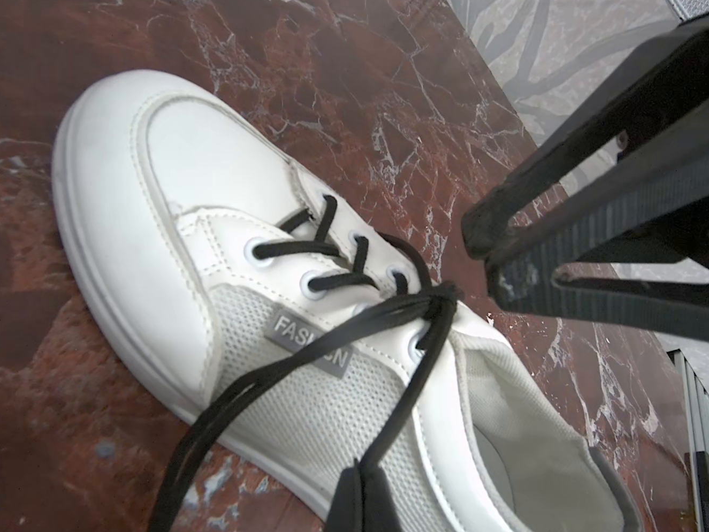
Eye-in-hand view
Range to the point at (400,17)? 43.3 cm.
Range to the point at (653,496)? 32.3 cm.
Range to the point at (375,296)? 12.2 cm.
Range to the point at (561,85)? 60.2 cm.
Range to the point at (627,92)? 10.2 cm.
